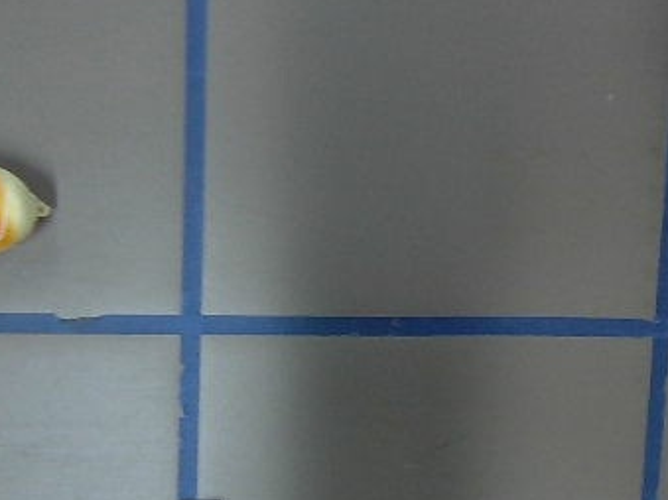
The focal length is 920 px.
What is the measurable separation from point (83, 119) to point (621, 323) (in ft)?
0.914

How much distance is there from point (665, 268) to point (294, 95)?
0.203 m

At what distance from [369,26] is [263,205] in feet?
0.326

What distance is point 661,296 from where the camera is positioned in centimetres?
45.3

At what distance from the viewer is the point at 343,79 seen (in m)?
0.447

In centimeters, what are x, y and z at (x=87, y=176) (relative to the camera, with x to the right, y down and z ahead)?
(-11.5, -3.4, 45.1)

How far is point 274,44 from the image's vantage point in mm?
446

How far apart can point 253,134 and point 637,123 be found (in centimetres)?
18.8

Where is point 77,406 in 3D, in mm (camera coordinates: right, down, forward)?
(-123, 76, 459)

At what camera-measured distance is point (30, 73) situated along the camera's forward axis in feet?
1.469

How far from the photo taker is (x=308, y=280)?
0.454 m

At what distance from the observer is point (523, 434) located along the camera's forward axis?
45.9 cm

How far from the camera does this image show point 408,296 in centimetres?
45.4

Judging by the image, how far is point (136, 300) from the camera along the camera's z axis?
0.455m

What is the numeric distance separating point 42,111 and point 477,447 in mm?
264

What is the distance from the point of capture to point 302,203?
45.2cm

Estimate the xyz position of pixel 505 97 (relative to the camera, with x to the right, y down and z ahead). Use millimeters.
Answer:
(83, -74, 447)

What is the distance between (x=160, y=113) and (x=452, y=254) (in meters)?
0.154
